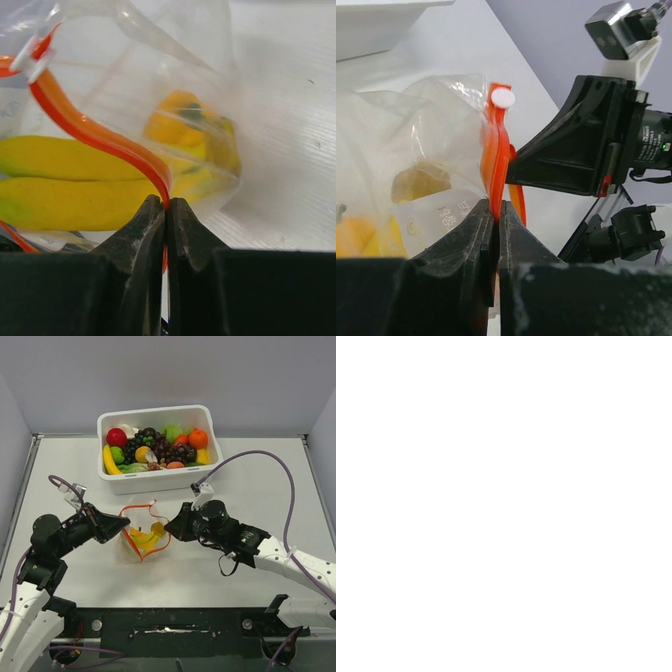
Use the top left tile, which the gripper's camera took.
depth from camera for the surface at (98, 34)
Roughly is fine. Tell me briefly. 39 centimeters, roughly.
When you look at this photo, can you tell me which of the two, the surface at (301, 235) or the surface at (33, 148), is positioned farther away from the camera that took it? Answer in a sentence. That would be the surface at (301, 235).
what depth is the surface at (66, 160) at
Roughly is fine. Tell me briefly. Somewhere near 16 centimeters.
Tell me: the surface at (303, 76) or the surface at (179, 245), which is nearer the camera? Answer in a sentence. It looks like the surface at (179, 245) is nearer.
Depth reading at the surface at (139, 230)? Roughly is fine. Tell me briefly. 10 centimeters or so.
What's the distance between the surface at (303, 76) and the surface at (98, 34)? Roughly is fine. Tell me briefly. Around 25 centimeters, point to point.
